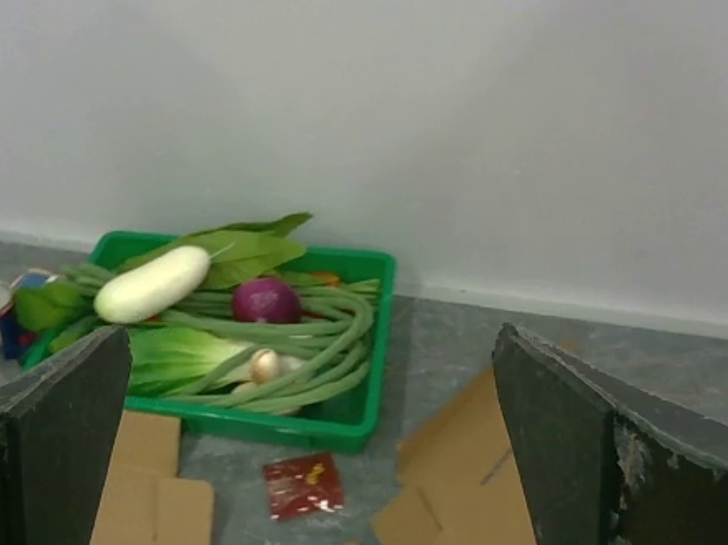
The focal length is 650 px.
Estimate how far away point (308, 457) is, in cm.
64.8
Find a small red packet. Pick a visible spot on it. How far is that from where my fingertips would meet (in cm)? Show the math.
Where the fingertips would meet: at (307, 343), depth: about 14.9 cm
Small red packet: at (304, 486), depth: about 62.7 cm
Forward = object depth - fingertip depth = 62.7 - 14.9 = 47.8 cm
Right of the fingertips: about -1.0 cm
Down from the fingertips: about 19.7 cm
Straight-line distance = sqrt(forward^2 + right^2 + down^2) = sqrt(47.8^2 + (-1.0)^2 + 19.7^2) = 51.7 cm
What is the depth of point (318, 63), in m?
0.65
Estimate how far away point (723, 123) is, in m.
0.59
